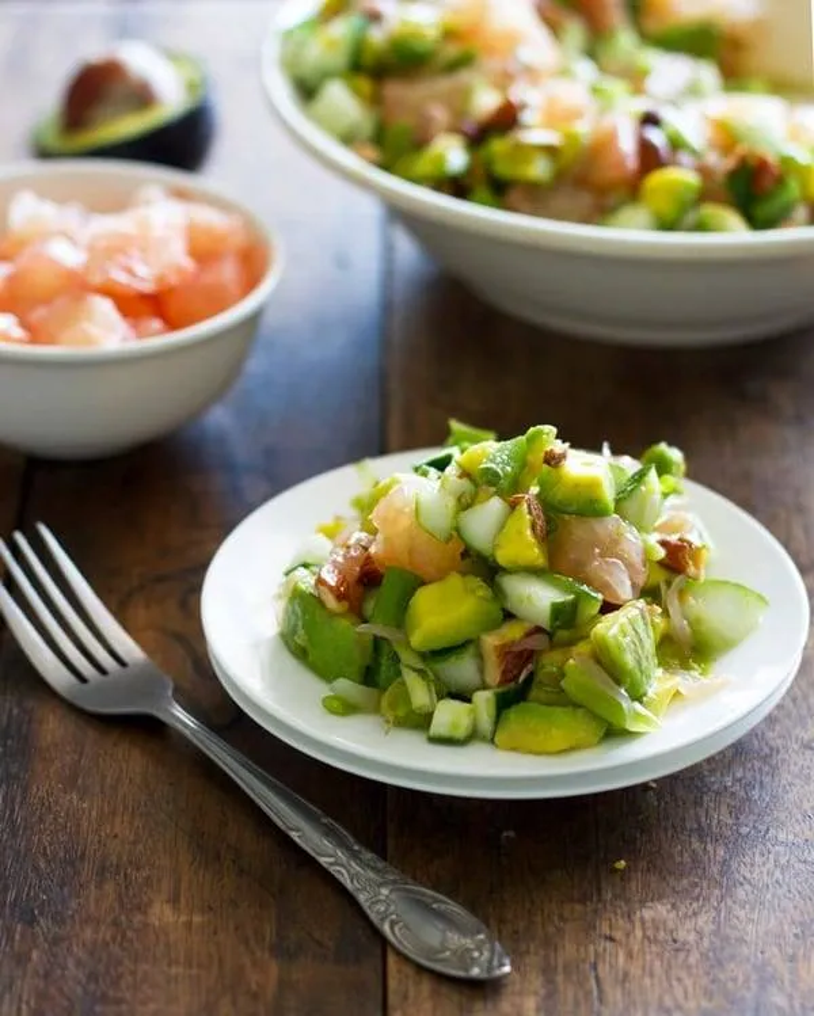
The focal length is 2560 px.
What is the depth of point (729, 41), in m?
1.047
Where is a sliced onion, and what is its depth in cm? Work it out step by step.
Pixel: (677, 615)
Edge pixels: (673, 582), (685, 651)
Size in the image = sqrt((685 - 673)^2 + (651 - 582)^2) = 70 px
True size ≈ 2.0 cm
Distance = focal length * true size / size in the image = 2560 * 2.0 / 70 = 73.1 cm
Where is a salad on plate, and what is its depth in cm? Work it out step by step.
Pixel: (514, 596)
Edge pixels: (278, 604), (763, 596)
Size in the image = sqrt((763 - 278)^2 + (604 - 596)^2) = 485 px
True size ≈ 13.3 cm
Distance = focal length * true size / size in the image = 2560 * 13.3 / 485 = 70.2 cm
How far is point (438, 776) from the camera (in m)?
0.677
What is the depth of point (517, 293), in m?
0.924
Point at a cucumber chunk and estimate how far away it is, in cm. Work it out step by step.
Pixel: (547, 598)
Edge pixels: (495, 588), (598, 611)
Size in the image = sqrt((598 - 495)^2 + (611 - 588)^2) = 106 px
True size ≈ 2.8 cm
Distance = focal length * true size / size in the image = 2560 * 2.8 / 106 = 67.6 cm
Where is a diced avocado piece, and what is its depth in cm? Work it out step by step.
Pixel: (391, 619)
Edge pixels: (380, 688), (399, 569)
Size in the image = sqrt((399 - 380)^2 + (688 - 569)^2) = 121 px
True size ≈ 3.3 cm
Distance = focal length * true size / size in the image = 2560 * 3.3 / 121 = 69.8 cm
